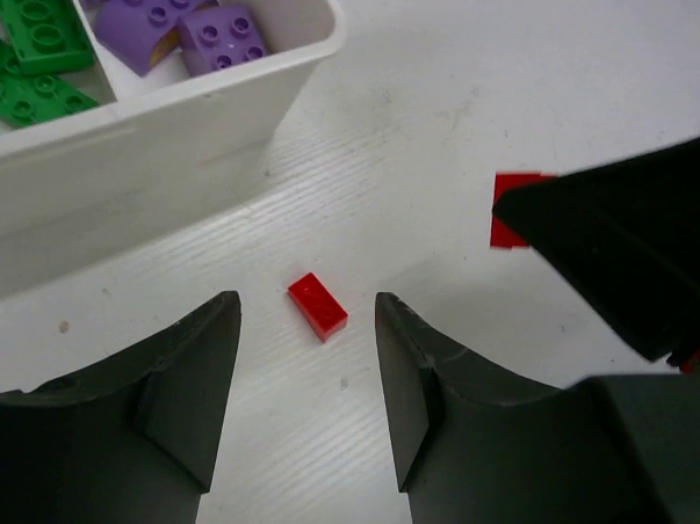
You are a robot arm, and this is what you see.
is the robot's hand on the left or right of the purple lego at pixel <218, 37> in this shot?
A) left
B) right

B

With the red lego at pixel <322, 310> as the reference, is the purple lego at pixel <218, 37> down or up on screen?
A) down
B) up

B

